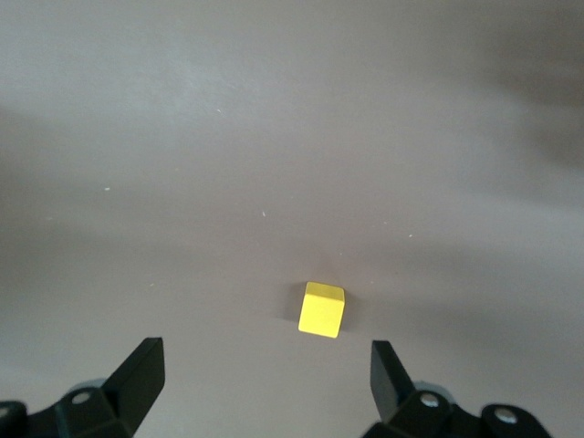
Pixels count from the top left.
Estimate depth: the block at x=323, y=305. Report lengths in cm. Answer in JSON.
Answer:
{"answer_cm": 43.4}
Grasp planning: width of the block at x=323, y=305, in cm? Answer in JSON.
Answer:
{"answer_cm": 5.0}
